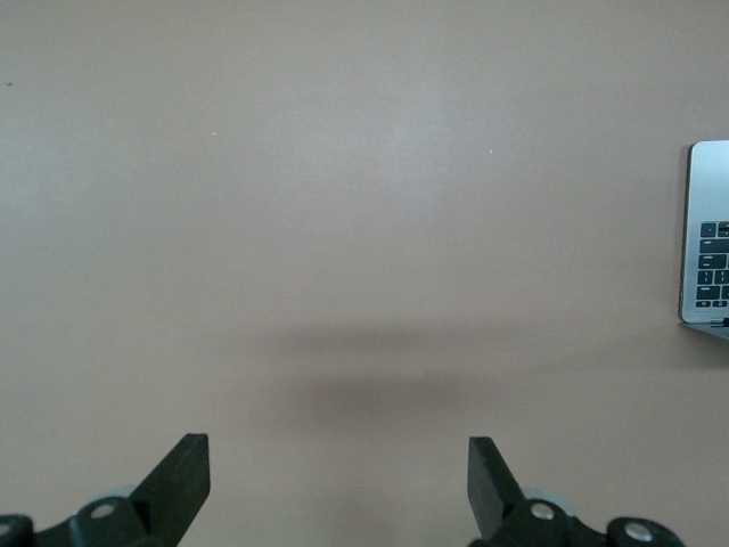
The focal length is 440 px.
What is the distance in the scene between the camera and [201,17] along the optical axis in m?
0.510

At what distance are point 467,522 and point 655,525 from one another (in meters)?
0.550

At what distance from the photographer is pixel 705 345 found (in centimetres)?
53.0

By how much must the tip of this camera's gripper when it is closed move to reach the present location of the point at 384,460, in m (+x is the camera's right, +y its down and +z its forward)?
(0.032, 0.174, 0.405)

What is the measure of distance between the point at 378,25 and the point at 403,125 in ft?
0.380

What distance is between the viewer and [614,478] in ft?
1.827

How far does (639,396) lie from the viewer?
21.34 inches

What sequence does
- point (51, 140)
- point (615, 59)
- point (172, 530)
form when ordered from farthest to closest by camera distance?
point (51, 140)
point (615, 59)
point (172, 530)

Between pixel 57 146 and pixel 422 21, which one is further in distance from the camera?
pixel 57 146

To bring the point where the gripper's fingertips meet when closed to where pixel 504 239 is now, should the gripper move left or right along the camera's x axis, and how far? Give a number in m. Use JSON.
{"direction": "right", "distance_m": 0.173}

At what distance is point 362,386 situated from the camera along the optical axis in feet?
1.831

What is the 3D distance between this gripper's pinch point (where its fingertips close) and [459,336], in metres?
0.399

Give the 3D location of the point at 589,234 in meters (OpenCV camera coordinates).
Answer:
(0.262, -0.053, 0.520)

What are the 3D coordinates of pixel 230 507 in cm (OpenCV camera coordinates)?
(-18.5, 30.8, 58.9)

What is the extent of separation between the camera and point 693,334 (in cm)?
52.9

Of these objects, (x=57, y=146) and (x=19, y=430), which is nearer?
(x=57, y=146)

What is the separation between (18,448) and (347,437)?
44.9 centimetres

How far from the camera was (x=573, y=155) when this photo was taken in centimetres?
51.0

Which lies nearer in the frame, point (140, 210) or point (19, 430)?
point (140, 210)

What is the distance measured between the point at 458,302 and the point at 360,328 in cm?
12.4

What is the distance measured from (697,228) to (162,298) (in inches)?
25.62

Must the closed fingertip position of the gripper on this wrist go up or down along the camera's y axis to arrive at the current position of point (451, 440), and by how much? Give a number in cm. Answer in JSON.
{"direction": "down", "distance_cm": 14.4}

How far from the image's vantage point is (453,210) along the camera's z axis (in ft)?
1.721

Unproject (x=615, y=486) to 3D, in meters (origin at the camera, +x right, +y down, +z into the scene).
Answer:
(0.316, 0.265, 0.558)

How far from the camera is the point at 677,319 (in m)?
0.528

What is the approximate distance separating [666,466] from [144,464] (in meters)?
0.679

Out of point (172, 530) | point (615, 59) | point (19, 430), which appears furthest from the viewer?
point (19, 430)
